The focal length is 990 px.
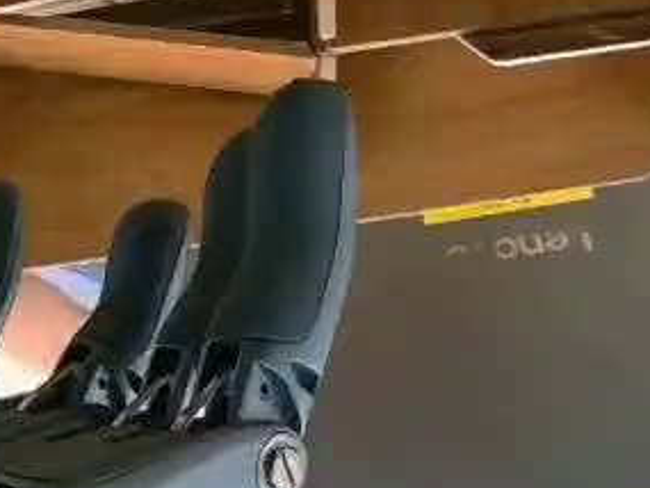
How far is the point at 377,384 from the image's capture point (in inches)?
16.32

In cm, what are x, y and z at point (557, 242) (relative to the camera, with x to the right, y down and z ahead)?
(9.7, -0.1, 43.6)

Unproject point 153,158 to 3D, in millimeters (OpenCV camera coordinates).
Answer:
(-48, -24, 268)

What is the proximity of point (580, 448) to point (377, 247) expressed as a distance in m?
0.117

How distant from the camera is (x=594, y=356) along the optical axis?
0.414m

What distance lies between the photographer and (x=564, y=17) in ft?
0.765

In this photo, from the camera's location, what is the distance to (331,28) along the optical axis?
0.221 metres

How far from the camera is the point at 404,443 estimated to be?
40.3cm

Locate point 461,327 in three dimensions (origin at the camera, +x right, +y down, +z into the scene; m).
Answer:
(0.055, 0.035, 0.423)

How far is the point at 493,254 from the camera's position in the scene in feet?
1.431

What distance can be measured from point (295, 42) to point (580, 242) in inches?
9.40

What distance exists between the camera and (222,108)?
0.902 ft

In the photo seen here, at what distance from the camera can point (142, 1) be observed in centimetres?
22.4

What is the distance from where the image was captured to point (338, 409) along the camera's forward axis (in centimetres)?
41.0
